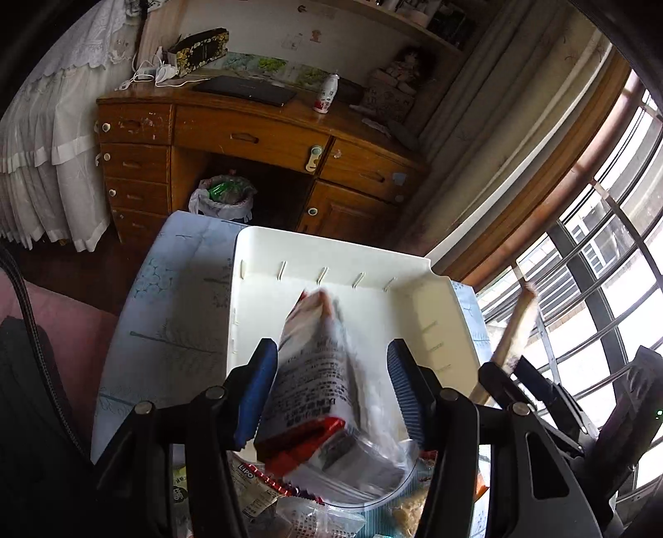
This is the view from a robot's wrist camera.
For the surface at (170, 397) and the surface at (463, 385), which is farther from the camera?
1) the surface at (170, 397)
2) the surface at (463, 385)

2

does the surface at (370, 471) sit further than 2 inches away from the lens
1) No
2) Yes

2

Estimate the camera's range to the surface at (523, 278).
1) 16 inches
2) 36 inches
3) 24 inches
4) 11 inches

3

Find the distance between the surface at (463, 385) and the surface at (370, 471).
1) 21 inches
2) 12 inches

2

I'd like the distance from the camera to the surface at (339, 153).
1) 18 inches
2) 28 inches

2

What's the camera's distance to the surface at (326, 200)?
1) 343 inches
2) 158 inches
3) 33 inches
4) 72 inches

3

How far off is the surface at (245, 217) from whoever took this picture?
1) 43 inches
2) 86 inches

1

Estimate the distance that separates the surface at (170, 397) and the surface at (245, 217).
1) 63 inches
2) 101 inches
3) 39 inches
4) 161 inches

3

